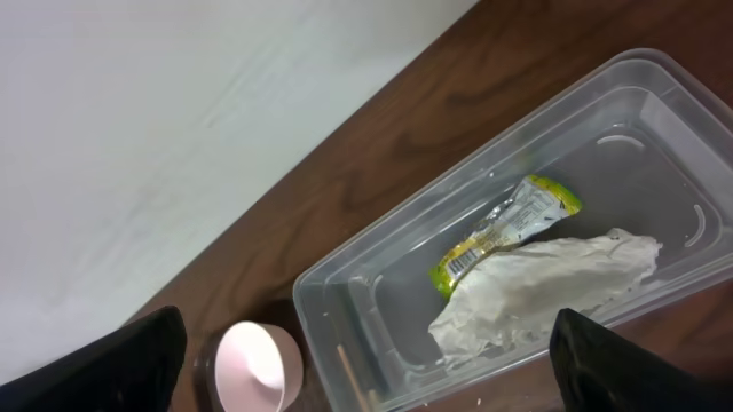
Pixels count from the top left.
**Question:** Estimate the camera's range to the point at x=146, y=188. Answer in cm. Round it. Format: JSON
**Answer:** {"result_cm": 41}

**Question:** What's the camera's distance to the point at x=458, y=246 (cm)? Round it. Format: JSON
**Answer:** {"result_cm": 33}

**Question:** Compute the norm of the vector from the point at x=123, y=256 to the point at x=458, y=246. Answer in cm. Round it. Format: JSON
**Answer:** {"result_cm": 45}

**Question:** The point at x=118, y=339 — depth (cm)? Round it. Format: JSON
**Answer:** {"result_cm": 7}

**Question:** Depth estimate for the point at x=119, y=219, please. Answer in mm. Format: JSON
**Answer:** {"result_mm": 438}

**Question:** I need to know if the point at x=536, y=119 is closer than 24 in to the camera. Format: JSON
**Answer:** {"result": true}

